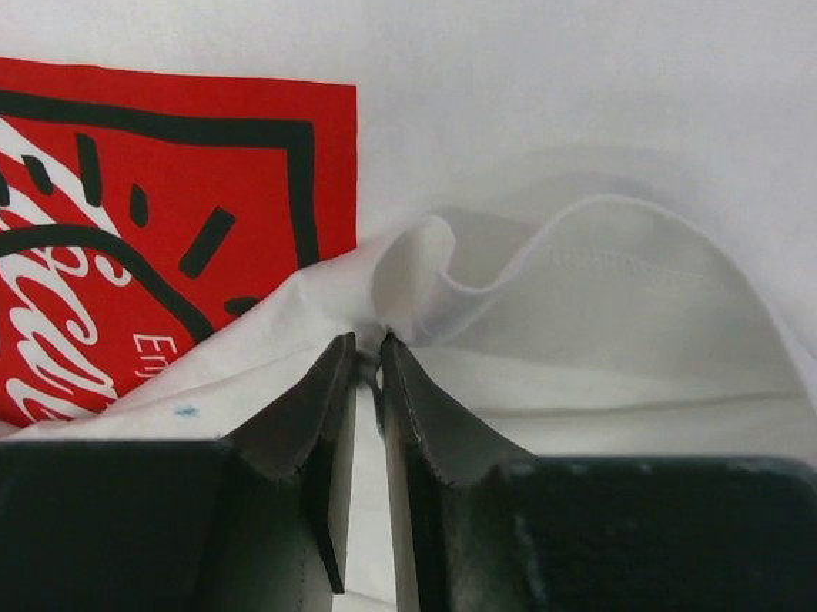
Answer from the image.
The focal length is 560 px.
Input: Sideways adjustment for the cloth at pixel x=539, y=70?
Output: 35 millimetres right
